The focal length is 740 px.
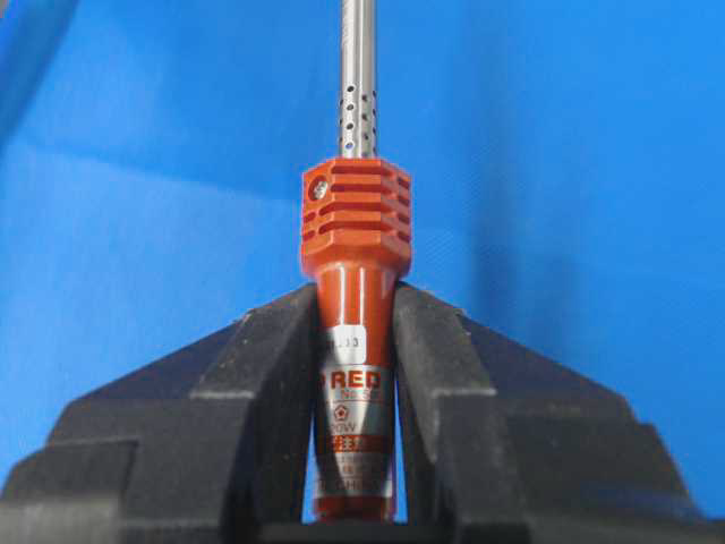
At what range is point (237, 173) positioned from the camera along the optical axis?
0.232 meters

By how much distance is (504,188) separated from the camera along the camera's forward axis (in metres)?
0.210

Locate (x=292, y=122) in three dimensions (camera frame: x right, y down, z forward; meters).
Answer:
(-0.021, -0.051, 0.234)

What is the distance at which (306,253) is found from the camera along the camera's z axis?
150mm

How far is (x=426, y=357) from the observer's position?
99mm

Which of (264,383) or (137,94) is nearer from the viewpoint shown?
(264,383)

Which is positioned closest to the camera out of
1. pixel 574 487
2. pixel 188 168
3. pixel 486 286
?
pixel 574 487

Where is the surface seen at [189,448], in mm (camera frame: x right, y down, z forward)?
(-16, 16, 72)

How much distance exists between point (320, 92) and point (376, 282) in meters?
0.109

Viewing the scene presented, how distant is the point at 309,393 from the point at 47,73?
18.4 cm

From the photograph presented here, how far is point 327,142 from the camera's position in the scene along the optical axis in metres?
0.229

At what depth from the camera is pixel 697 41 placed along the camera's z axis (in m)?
0.211

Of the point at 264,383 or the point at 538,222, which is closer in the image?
the point at 264,383

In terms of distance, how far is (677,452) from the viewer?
181mm

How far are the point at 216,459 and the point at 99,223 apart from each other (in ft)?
0.606

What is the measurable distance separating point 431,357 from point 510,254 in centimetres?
11.2

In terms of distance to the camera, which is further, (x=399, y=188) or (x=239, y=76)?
(x=239, y=76)

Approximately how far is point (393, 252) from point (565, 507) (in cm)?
8.6

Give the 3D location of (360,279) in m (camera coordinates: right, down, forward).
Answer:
(0.001, -0.001, 0.146)

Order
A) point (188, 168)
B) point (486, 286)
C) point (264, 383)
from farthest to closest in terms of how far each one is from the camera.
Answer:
point (188, 168) > point (486, 286) > point (264, 383)

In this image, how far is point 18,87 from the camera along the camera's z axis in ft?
0.862

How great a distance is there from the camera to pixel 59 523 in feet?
0.209
